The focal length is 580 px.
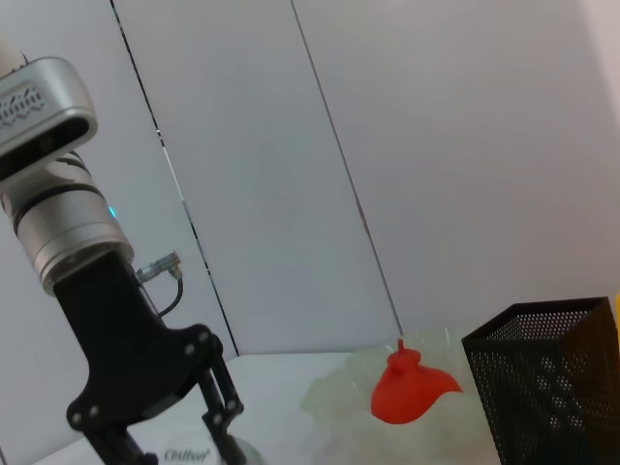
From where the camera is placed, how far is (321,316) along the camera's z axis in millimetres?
889

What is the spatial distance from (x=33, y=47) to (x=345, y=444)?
0.796m

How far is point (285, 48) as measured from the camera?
0.776 m

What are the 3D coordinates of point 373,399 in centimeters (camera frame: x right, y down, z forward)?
(5.2, 15.3, 54.2)

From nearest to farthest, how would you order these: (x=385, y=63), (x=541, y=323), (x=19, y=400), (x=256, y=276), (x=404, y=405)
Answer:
1. (x=541, y=323)
2. (x=404, y=405)
3. (x=385, y=63)
4. (x=19, y=400)
5. (x=256, y=276)

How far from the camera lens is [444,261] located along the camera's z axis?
0.701 m

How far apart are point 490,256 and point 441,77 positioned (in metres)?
0.204

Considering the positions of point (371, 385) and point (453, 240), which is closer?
point (371, 385)

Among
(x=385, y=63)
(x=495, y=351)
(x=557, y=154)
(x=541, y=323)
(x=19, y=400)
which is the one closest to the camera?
(x=495, y=351)

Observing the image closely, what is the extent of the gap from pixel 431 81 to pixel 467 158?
92 millimetres

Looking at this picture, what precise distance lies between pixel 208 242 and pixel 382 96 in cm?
47.4

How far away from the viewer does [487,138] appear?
616 millimetres

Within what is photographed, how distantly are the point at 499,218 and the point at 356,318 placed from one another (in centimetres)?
28.0

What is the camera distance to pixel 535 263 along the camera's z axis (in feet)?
2.045

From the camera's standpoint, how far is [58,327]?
0.894 m

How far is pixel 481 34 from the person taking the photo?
588mm

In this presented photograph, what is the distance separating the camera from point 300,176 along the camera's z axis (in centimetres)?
83.0

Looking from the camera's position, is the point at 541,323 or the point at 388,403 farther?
the point at 388,403

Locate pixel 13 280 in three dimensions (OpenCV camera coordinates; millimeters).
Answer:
(-443, 68, 865)

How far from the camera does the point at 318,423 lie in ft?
1.739

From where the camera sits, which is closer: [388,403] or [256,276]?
[388,403]

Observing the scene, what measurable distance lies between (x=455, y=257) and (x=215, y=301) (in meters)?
0.523

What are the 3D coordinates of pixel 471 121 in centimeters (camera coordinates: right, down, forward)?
(16.4, -11.9, 62.4)
